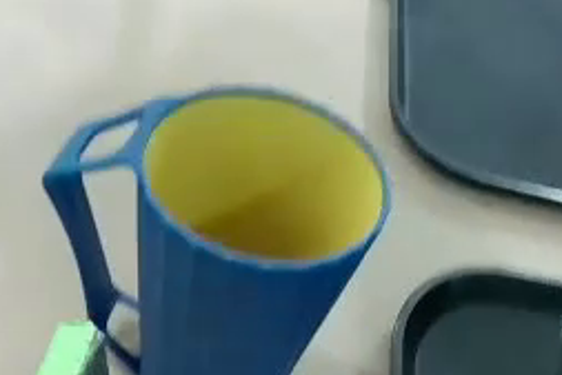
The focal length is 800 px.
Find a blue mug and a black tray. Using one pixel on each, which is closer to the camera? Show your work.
Blue mug: at (263, 194), depth ≈ 29.2 cm
Black tray: at (547, 76), depth ≈ 54.8 cm
Comparison: 29.2 < 54.8
Closer to the camera: blue mug
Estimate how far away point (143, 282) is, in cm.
24.9
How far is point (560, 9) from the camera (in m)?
0.63
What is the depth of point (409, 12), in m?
0.57
